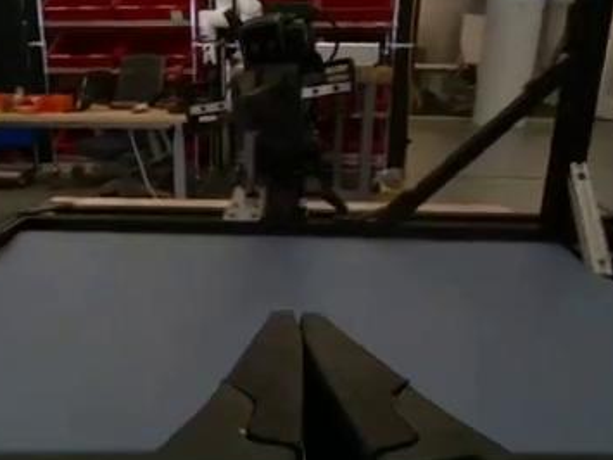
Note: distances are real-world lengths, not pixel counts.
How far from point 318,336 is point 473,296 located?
0.542m

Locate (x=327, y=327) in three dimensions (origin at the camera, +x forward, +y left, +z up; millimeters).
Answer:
(99, -3, -17)

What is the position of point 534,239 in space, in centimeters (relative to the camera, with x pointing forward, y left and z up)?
(79.4, -30.9, -1.4)

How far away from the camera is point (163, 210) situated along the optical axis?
0.846 meters

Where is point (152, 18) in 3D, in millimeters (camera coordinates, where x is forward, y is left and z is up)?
(4554, 1274, 1744)

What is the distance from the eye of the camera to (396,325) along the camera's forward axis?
0.535 meters

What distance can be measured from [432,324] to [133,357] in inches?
10.95

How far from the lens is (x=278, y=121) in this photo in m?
0.574

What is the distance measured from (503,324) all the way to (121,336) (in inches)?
14.06

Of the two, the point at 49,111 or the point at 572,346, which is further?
the point at 49,111

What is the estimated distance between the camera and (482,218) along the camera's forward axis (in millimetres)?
832

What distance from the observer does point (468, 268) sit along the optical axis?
684mm

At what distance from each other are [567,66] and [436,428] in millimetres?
764

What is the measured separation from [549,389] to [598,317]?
0.550ft

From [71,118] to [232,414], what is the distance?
3228mm

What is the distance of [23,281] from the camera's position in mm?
600

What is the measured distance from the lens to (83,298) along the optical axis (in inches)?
22.15

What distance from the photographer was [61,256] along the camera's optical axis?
0.675 metres

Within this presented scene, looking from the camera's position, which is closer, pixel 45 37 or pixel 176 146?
pixel 176 146

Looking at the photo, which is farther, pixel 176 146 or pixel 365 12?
pixel 365 12

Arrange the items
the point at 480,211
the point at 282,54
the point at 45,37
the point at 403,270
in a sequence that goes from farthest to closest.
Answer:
the point at 45,37 > the point at 480,211 > the point at 403,270 > the point at 282,54

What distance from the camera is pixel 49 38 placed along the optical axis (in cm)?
449.0

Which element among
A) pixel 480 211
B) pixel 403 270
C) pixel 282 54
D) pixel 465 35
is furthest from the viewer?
pixel 465 35
